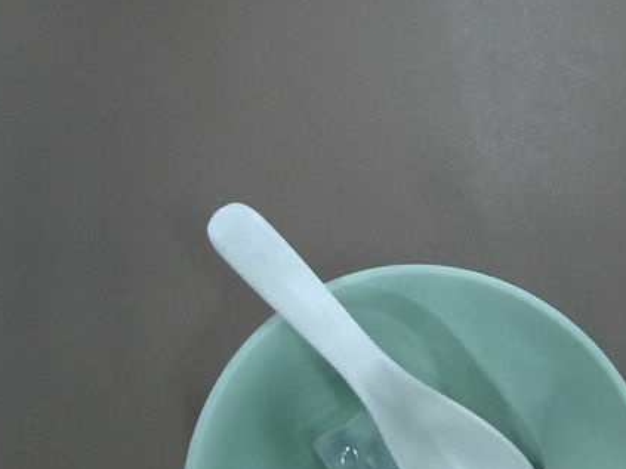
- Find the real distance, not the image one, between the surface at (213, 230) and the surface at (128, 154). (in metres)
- It's about 0.099 metres.
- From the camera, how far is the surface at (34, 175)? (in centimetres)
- I'd say 30.7 centimetres.
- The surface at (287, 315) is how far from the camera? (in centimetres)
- Roughly 21.2 centimetres from the viewpoint.
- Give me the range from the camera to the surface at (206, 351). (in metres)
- 0.268 metres.
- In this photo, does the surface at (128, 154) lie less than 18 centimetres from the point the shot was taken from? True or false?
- false
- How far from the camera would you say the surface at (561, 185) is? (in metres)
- 0.278 metres or so.
